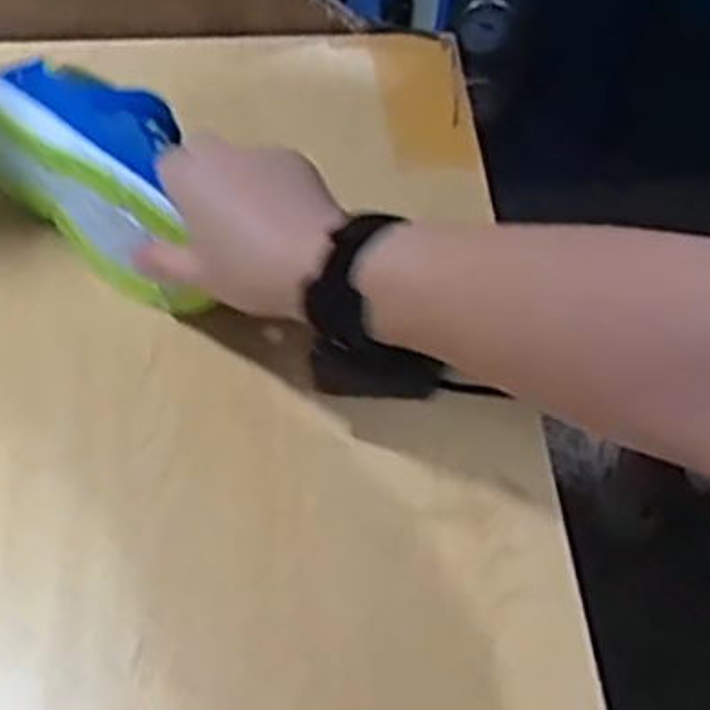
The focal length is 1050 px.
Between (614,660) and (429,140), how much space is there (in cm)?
86.5

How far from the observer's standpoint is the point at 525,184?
1.48m

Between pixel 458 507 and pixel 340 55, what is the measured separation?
37.3cm

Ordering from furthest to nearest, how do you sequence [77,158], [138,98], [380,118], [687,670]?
[687,670] → [380,118] → [138,98] → [77,158]

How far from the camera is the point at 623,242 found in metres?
0.45

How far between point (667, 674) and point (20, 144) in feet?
3.53

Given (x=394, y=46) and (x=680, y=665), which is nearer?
(x=394, y=46)

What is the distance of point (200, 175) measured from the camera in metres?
0.56

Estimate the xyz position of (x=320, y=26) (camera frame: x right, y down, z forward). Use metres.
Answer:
(-0.026, -0.248, 0.783)

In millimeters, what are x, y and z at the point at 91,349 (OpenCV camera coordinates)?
(-154, -3, 609)

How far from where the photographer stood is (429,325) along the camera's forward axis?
476 millimetres

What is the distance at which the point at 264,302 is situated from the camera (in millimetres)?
525

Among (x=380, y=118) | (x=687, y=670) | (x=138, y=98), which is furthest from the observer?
(x=687, y=670)

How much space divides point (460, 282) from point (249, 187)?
5.39 inches

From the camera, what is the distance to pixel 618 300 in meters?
0.43

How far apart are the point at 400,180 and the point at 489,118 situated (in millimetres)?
755

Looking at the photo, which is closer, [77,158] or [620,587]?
[77,158]

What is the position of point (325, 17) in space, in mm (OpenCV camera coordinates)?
(-22, -254, 780)

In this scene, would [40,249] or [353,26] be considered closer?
[40,249]

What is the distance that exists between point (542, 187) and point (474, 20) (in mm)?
352

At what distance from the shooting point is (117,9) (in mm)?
764

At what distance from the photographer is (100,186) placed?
58.5 centimetres

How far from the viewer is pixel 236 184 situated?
0.55 meters
